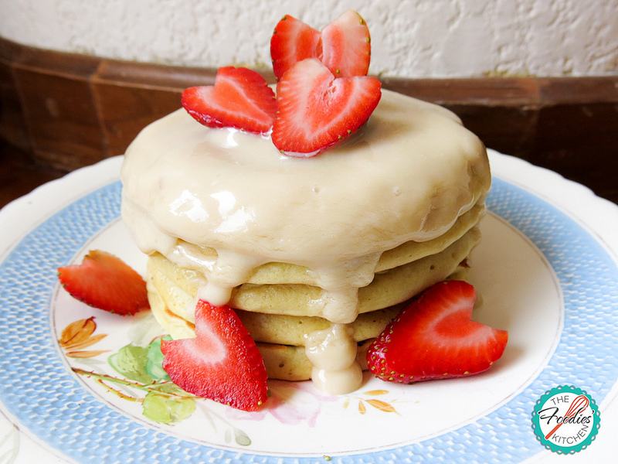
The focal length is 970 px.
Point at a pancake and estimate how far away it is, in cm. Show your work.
Position in the image: (303, 230)
Edges: (137, 242), (483, 211)
Size in the image = √((483 - 137)² + (242 - 211)²) = 347 px
True size ≈ 9.4 cm
Depth = focal length · true size / size in the image = 970 · 9.4 / 347 = 26.3 cm
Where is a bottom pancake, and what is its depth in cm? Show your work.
Position in the image: (271, 353)
Edges: (153, 313), (366, 369)
Size in the image = √((366 - 153)² + (369 - 313)²) = 220 px
True size ≈ 6.2 cm
Depth = focal length · true size / size in the image = 970 · 6.2 / 220 = 27.3 cm
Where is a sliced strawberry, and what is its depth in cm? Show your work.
Position in the image: (436, 339)
Edges: (367, 360), (506, 331)
Size in the image = √((506 - 367)² + (360 - 331)²) = 142 px
True size ≈ 3.9 cm
Depth = focal length · true size / size in the image = 970 · 3.9 / 142 = 26.6 cm
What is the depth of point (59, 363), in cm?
27.3
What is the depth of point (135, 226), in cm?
28.4
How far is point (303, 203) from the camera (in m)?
0.249
